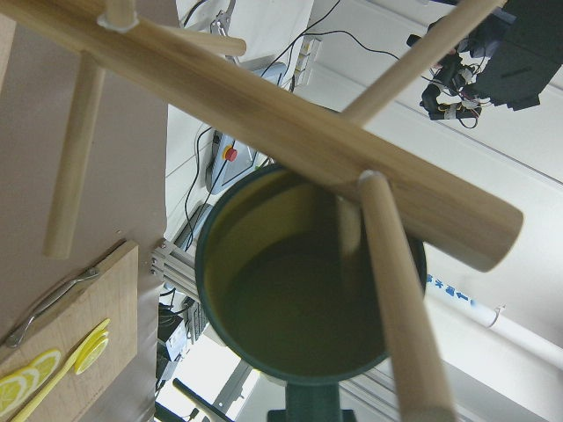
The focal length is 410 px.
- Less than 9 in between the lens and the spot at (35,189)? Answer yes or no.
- no
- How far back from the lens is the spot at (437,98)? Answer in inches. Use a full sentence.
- The distance between the camera and the spot at (437,98) comes out to 41.6 in.
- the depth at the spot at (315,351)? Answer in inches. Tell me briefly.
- The depth at the spot at (315,351) is 6.9 in.
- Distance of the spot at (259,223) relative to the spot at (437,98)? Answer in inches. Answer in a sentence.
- A straight line from the spot at (437,98) to the spot at (259,223) would be 39.9 in long.
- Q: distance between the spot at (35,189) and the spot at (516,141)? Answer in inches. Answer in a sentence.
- The straight-line distance between the spot at (35,189) and the spot at (516,141) is 93.5 in.
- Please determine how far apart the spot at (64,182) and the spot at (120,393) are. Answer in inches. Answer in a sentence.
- Taking depth into account, the spot at (64,182) and the spot at (120,393) are 32.2 in apart.
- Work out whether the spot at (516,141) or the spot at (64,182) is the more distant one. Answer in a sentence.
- From the camera's viewpoint, the farther of the spot at (516,141) and the spot at (64,182) is the spot at (516,141).
